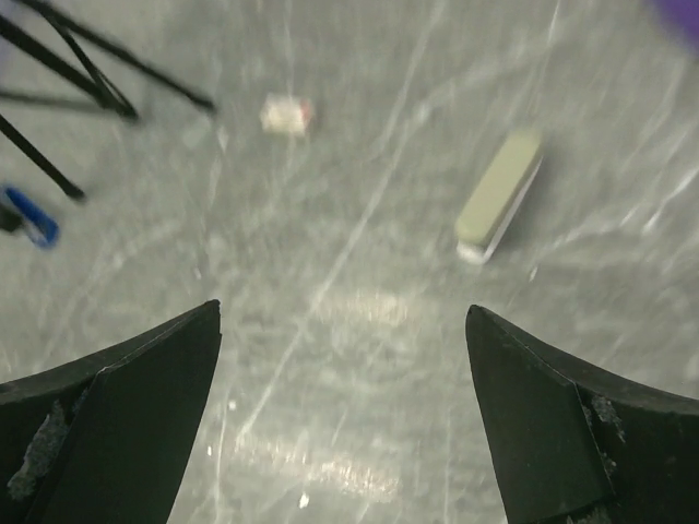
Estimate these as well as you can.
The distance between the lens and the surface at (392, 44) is 45.2cm.
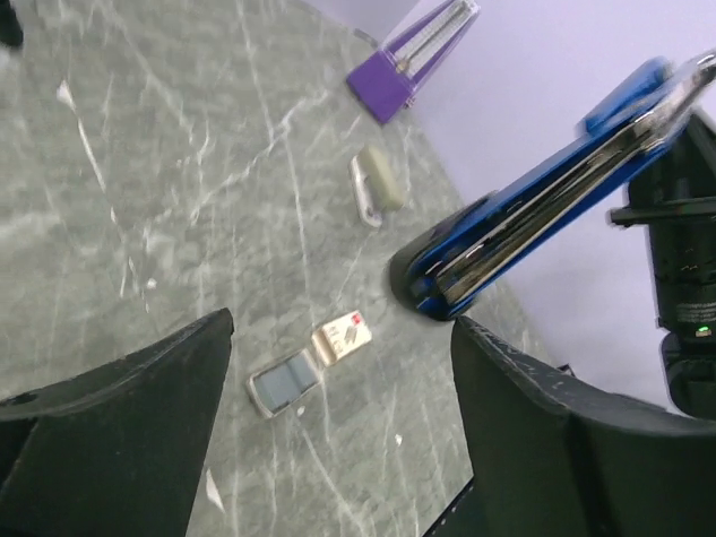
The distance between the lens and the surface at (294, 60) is 60.6cm.
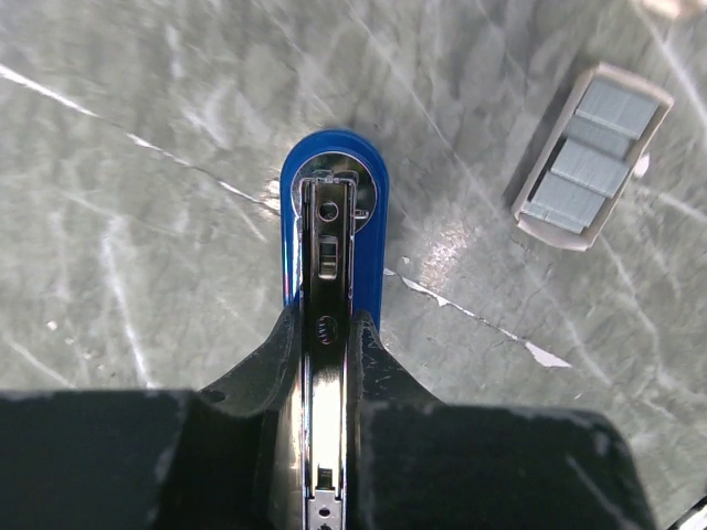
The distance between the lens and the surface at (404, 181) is 17.1cm.
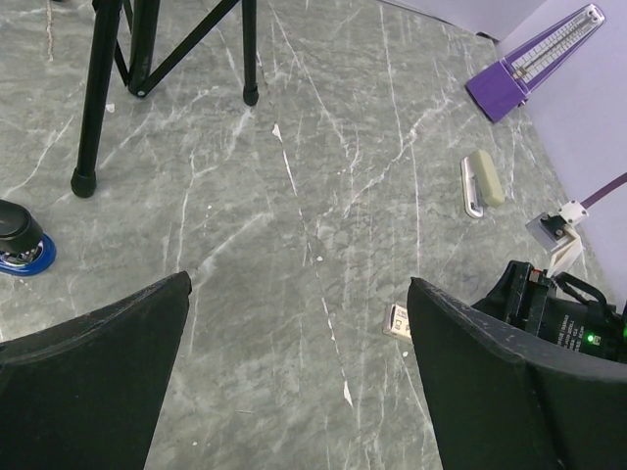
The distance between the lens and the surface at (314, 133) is 48.5cm.
